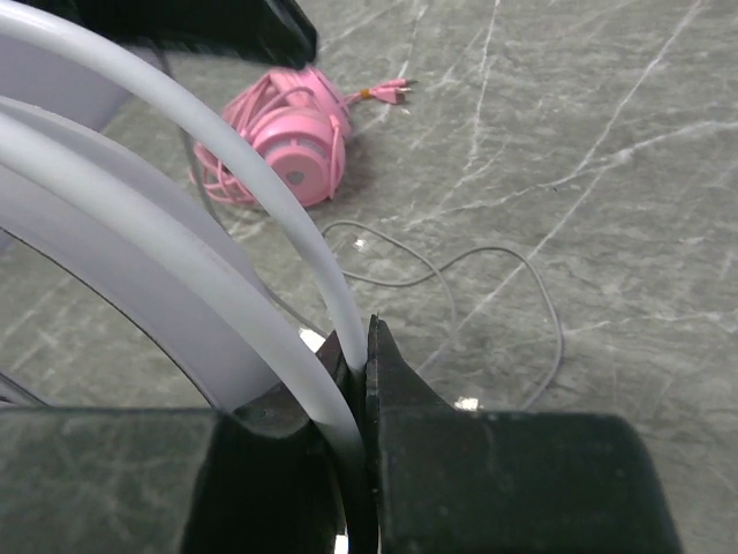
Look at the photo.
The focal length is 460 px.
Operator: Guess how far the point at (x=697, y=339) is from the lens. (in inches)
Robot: 13.1 in
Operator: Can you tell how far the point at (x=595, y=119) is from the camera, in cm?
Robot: 44.8 cm
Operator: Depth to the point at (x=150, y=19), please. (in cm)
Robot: 16.3 cm
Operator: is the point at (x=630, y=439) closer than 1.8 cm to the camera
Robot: no
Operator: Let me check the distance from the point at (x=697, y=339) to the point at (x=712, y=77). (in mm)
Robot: 270 mm
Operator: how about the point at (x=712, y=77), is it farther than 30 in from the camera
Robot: no
